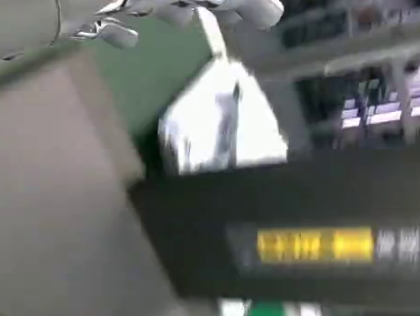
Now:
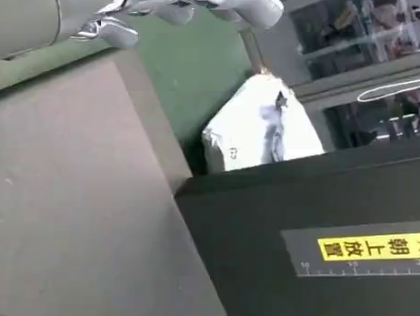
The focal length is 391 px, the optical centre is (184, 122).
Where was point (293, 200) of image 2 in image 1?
[234, 202]
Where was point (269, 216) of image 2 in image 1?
[213, 215]
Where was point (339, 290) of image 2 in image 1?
[275, 279]
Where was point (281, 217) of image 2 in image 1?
[224, 216]
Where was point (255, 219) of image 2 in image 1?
[200, 217]
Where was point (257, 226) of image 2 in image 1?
[203, 223]
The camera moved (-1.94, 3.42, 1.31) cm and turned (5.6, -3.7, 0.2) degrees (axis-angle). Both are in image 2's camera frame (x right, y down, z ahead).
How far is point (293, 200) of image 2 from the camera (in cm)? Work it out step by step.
In image 1: (234, 202)
Lens distortion: small
Corrected for the turn = (234, 202) rotated by (-5.6, 3.7, -0.2) degrees = (262, 244)
Disparity in y = 244 - 200 = 44 px
Pixels from centre = 244 - 122 = 122 px
Depth = (focal length * move down - pixels from centre * move ahead) / disparity = (391 * 3.42 - 122 * 1.31) / 44 = (1337.22 - 159.82) / 44 = 1177.4 / 44 = 26.8 cm
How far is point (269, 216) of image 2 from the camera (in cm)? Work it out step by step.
In image 1: (213, 215)
Lens distortion: small
Corrected for the turn = (213, 215) rotated by (-5.6, 3.7, -0.2) degrees = (240, 257)
Disparity in y = 257 - 216 = 41 px
Pixels from centre = 257 - 122 = 135 px
Depth = (focal length * move down - pixels from centre * move ahead) / disparity = (391 * 3.42 - 135 * 1.31) / 41 = (1337.22 - 176.85) / 41 = 1160.37 / 41 = 28.3 cm
